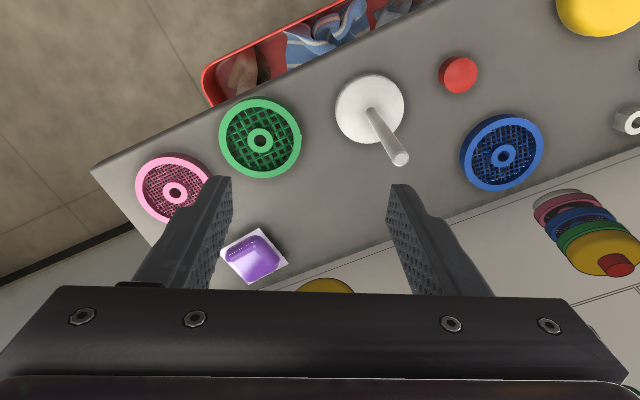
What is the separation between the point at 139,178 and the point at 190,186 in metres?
0.036

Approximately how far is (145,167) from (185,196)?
34mm

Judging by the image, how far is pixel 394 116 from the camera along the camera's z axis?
24.7 cm

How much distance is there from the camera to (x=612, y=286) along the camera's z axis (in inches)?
8.65

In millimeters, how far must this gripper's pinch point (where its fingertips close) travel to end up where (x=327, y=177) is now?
116

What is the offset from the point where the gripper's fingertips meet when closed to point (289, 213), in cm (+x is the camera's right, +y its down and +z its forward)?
(-2.1, 1.2, 12.8)

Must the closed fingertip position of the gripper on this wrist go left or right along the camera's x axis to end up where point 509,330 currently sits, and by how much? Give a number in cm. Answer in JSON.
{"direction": "right", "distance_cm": 4.2}

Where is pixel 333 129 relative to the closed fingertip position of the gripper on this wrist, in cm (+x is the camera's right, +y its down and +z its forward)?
(1.4, -5.1, 9.6)

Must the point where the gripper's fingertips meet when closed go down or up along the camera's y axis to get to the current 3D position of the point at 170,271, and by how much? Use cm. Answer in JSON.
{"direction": "down", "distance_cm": 2.0}

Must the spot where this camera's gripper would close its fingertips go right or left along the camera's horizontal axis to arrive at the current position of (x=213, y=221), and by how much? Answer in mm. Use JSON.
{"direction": "left", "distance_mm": 34}

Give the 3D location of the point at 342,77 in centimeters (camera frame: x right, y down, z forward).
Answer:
(1.5, -8.4, 24.3)

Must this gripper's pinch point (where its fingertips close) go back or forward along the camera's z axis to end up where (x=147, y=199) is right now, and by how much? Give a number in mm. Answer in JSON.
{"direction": "forward", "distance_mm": 109}

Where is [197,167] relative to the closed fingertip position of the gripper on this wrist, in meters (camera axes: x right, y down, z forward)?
(-0.085, -0.023, 0.095)

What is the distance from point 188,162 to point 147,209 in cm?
5.4

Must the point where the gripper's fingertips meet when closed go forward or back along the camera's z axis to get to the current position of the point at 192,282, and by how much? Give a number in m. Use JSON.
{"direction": "back", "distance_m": 0.061}

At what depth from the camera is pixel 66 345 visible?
61mm

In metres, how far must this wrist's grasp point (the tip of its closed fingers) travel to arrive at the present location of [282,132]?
0.110

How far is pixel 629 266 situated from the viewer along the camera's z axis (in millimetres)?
223

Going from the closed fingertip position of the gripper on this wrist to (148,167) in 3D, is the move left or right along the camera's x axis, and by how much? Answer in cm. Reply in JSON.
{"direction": "left", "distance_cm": 12.0}

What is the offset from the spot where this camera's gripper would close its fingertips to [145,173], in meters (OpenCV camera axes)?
(-0.124, -0.019, 0.096)
